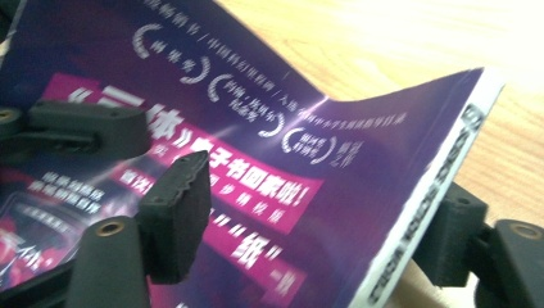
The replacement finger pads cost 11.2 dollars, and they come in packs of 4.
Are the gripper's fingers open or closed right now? Open.
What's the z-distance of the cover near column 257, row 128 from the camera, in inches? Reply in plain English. In this image, the depth of the cover near column 257, row 128 is roughly 5 inches.
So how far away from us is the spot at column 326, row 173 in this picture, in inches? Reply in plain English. The distance between the lens and the spot at column 326, row 173 is 4 inches.
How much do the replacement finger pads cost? 11.2 dollars
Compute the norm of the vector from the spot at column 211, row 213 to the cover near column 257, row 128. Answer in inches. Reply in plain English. A straight line from the spot at column 211, row 213 to the cover near column 257, row 128 would be 2 inches long.
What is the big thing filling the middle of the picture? It looks like a book with a purple cover and Chinese writing on it.
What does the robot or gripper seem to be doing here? It seems to be reaching to pick up or handle a printed item on a table.
